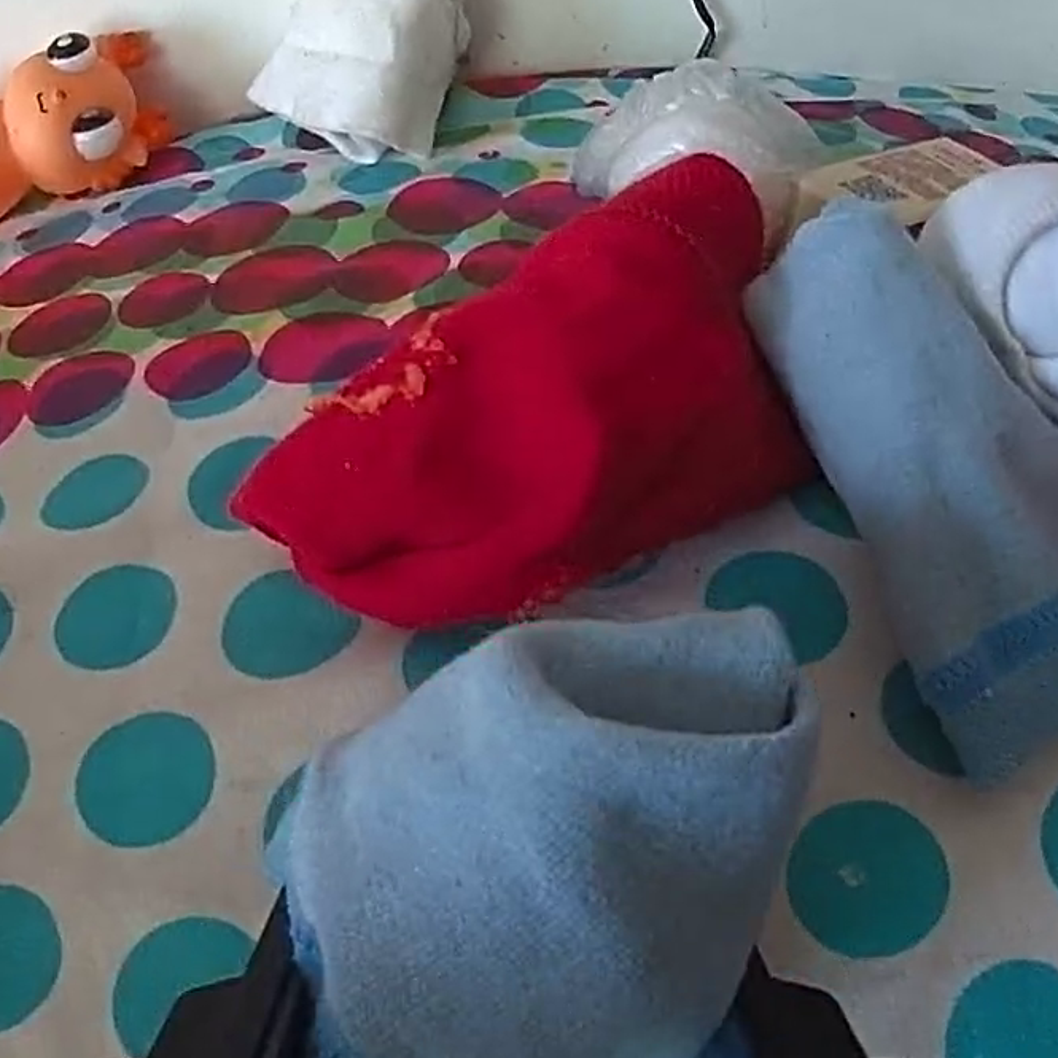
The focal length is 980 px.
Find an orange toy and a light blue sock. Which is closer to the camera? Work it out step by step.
Orange toy: at (43, 124), depth ≈ 25.1 cm
Light blue sock: at (560, 896), depth ≈ 8.1 cm
Depths: 8.1 < 25.1
Answer: light blue sock
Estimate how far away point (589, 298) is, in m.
0.137
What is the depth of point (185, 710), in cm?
15.6
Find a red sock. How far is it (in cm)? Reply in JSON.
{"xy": [536, 435], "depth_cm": 13.3}
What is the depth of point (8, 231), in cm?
27.5
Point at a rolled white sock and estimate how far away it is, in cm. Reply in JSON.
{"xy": [369, 21], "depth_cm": 23.8}
